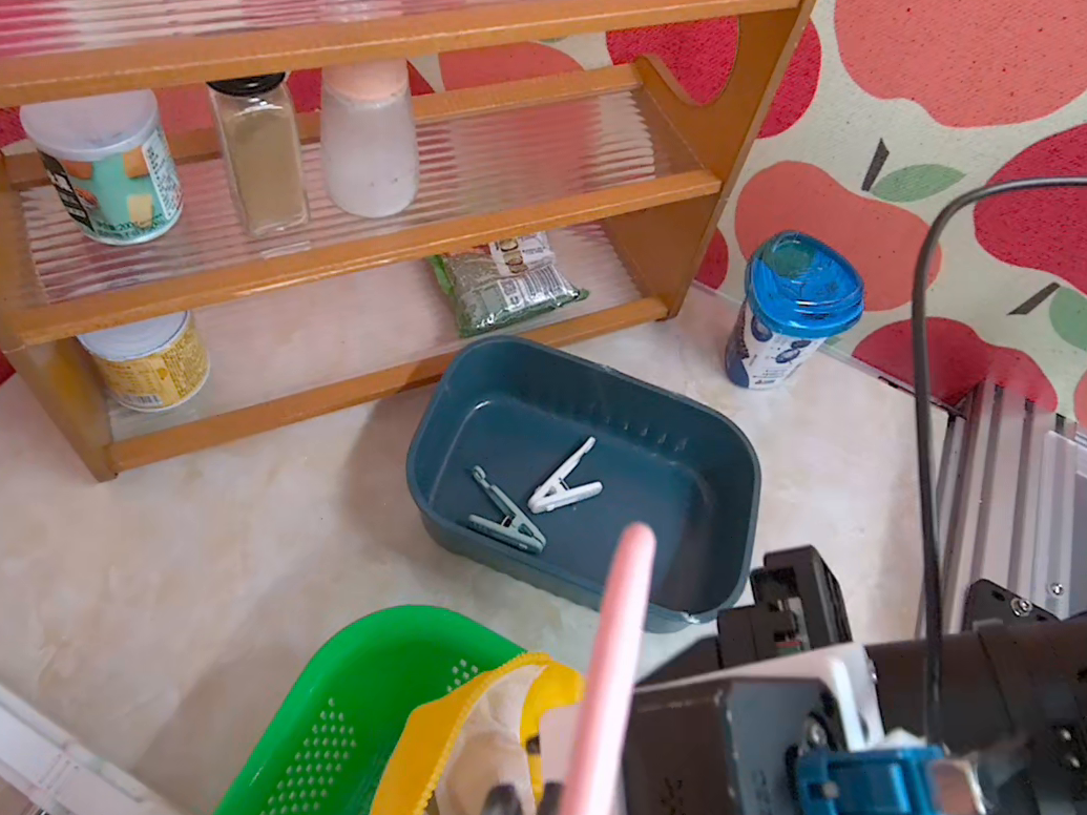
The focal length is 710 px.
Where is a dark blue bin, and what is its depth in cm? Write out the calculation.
Location: (523, 398)
Edge pixels: (548, 589), (631, 377)
Apparent size = √((631 - 548)² + (589 - 377)²) = 228 px
Actual size ≈ 17.2 cm
Distance = focal length × actual size / apparent size = 710 × 17.2 / 228 = 53.6 cm
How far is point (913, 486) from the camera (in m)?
0.61
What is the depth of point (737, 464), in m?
0.54
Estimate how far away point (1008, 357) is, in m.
0.66
